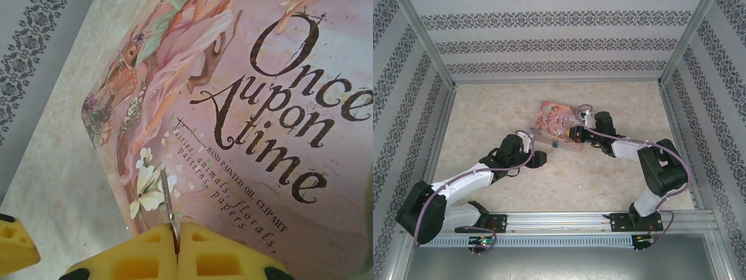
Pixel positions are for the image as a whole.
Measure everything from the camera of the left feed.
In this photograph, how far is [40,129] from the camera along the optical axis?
56.3 cm

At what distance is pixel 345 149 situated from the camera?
0.080 metres

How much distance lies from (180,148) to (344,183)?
69mm

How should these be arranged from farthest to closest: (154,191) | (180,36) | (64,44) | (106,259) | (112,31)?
(64,44) → (112,31) → (180,36) → (154,191) → (106,259)

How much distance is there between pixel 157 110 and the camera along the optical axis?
149 millimetres

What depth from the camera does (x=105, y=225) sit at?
11.52 inches

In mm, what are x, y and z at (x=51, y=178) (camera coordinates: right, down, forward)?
(-223, 63, 436)

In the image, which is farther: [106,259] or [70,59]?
[70,59]

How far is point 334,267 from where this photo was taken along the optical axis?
7.2cm

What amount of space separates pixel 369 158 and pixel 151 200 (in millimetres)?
89

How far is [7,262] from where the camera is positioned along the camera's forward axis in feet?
0.667

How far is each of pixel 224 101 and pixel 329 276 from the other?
72mm

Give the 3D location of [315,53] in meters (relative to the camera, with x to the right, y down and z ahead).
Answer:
(0.045, -0.030, 0.096)

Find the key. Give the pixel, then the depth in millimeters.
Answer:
[167, 199], 123 millimeters

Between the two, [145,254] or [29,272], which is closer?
[145,254]

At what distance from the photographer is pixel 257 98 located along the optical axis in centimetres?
10.7

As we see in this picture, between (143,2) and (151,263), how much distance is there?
1.382 feet

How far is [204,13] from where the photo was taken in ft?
0.483
